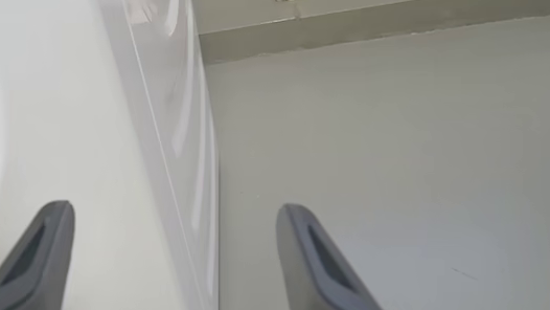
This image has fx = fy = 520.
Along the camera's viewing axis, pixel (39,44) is 0.243 meters out.
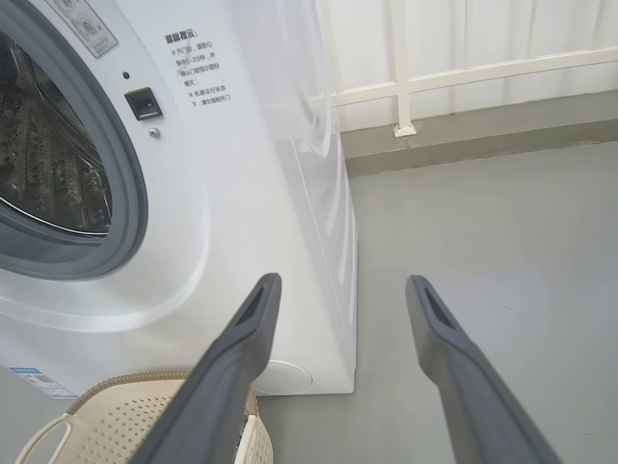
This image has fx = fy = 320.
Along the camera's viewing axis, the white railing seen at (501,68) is 0.793 meters out.
